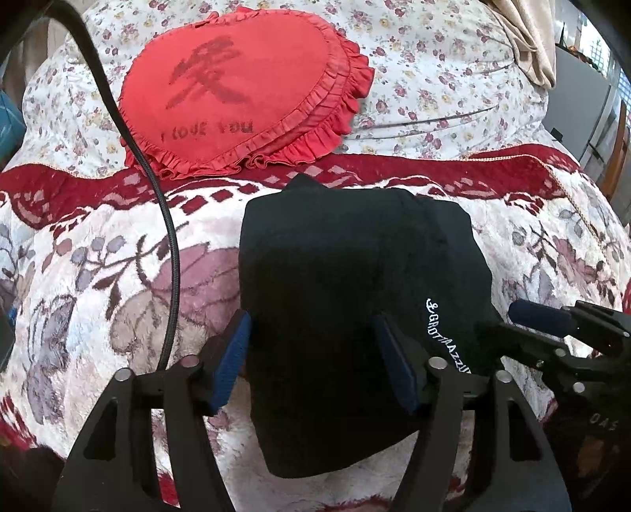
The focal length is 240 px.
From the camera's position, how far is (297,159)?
1.061 ft

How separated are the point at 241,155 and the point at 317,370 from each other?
28.6cm

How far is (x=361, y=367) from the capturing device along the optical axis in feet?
0.35

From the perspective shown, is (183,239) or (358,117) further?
(358,117)

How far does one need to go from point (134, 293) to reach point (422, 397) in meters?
0.21

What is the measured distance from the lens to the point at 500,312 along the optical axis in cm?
17.8

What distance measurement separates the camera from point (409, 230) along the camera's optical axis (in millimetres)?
154

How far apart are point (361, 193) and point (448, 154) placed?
0.42 meters

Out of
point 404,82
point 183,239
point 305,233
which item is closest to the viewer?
point 305,233

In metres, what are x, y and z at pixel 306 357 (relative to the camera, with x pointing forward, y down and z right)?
(0.113, 0.049, -0.003)

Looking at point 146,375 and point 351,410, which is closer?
point 146,375

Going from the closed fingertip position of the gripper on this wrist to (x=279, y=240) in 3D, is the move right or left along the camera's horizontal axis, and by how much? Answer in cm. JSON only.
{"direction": "left", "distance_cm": 2.0}

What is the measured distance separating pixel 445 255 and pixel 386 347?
3.52 inches

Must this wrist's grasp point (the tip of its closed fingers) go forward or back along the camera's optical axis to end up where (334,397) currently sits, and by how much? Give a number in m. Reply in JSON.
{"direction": "back", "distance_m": 0.029}

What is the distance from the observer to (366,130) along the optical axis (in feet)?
1.33

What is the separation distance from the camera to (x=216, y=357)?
80mm

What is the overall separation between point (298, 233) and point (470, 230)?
0.14 m

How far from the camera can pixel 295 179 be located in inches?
8.98

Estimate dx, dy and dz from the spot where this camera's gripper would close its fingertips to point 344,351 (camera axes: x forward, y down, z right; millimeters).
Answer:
(-17, 11, 16)

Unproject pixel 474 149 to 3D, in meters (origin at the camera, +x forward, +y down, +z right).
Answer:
(0.443, -0.261, 0.386)

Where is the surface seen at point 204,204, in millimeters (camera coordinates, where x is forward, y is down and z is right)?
(239, -57, -116)

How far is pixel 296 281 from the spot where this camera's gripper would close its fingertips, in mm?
24

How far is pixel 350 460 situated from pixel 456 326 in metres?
0.10

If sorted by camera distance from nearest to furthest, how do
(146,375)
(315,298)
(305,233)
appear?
(146,375)
(315,298)
(305,233)

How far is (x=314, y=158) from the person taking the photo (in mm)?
330

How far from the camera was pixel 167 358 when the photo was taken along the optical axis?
0.441 feet

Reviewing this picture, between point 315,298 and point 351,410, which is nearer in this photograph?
point 351,410
